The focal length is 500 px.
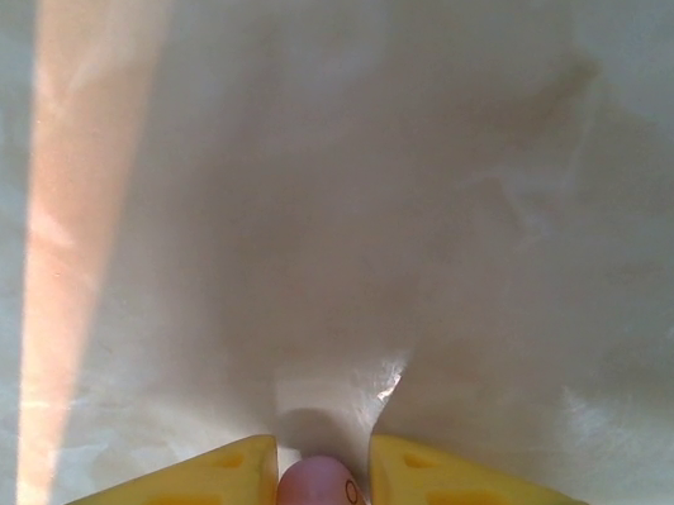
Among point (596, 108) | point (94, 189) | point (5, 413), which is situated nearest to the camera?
point (596, 108)

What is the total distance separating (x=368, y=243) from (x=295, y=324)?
0.79 inches

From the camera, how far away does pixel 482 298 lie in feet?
0.24

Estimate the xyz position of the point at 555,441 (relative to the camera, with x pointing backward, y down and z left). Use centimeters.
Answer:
(-8.1, 3.1, -3.6)

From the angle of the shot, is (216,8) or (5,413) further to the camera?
(5,413)

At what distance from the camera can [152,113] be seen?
7.6 cm

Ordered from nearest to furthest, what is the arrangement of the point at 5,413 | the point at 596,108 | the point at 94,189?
the point at 596,108, the point at 94,189, the point at 5,413

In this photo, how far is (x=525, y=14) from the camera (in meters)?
0.06

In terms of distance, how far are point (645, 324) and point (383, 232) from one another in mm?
39

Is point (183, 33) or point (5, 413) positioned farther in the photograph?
point (5, 413)

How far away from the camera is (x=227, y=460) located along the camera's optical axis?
7.9 centimetres

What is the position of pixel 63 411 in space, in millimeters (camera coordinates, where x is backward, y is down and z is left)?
(-109, 36, 62)

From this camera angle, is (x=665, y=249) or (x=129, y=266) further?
(x=129, y=266)

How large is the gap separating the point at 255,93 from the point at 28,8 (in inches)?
1.49

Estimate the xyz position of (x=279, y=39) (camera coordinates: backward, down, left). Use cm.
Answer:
(-6.8, -2.9, 0.8)

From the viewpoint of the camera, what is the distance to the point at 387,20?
64 mm

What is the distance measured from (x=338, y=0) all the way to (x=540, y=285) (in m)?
0.05

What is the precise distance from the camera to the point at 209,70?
7.1 centimetres

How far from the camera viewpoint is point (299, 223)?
0.08m

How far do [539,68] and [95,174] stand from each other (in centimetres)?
6.9

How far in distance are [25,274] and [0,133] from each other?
27mm

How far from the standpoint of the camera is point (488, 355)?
7.8 cm

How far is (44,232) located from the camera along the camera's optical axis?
0.296 feet
